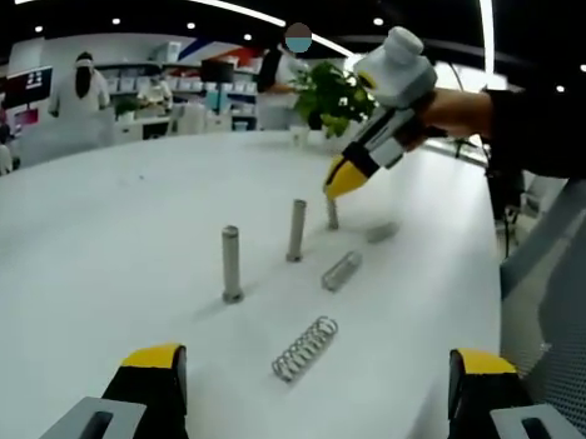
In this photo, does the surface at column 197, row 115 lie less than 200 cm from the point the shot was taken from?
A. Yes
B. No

B

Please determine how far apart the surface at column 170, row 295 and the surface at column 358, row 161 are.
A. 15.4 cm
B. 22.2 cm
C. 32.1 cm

B

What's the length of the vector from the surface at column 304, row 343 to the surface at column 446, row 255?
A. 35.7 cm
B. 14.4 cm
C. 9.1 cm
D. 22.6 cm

D

